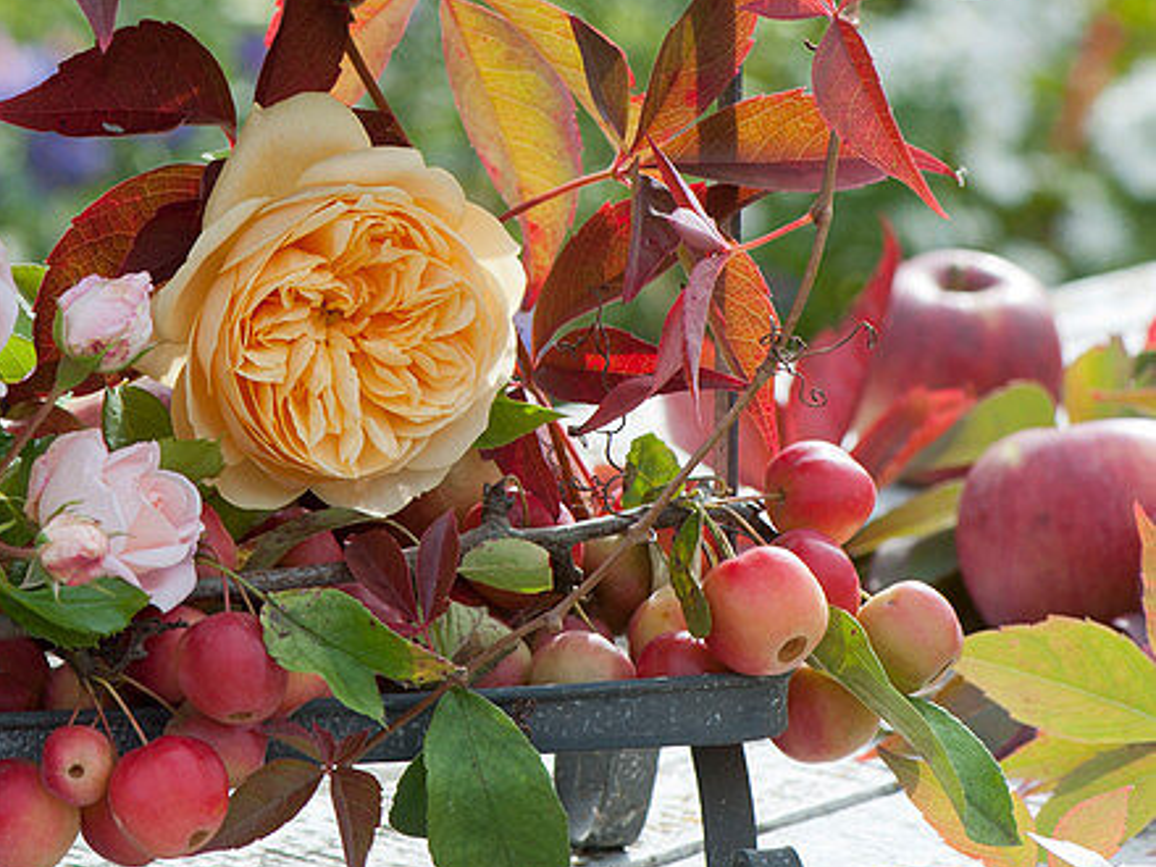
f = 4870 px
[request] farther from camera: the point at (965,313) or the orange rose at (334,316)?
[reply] point at (965,313)
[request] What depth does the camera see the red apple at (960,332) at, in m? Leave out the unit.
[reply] 1.543
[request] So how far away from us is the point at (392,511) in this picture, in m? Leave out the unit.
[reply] 1.130
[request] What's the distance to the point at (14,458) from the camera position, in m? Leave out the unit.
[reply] 1.112
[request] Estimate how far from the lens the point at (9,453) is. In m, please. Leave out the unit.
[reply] 1.115
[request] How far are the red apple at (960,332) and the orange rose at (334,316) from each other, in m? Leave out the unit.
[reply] 0.470
